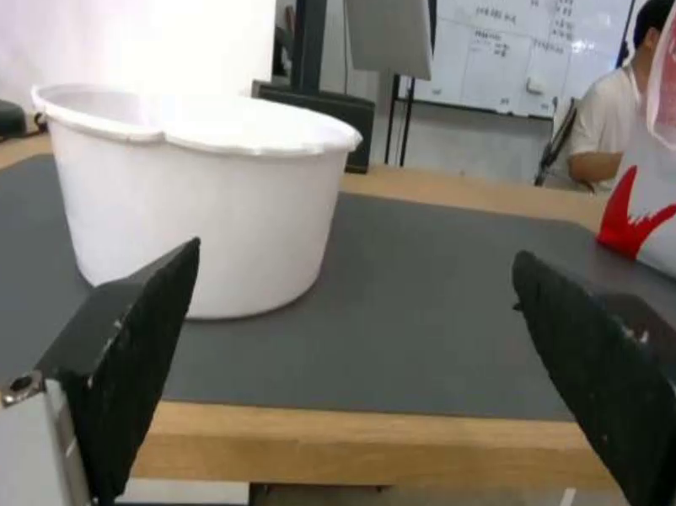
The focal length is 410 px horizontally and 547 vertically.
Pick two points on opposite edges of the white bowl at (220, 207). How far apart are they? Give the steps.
Physical size ≈ 17.8 cm
Opposite edges: (63, 195), (331, 216)
Size in pixels = sqrt((331 - 63)^2 + (216 - 195)^2) = 269 px
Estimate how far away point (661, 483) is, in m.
0.077
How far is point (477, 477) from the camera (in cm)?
22.7
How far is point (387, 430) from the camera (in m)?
0.222
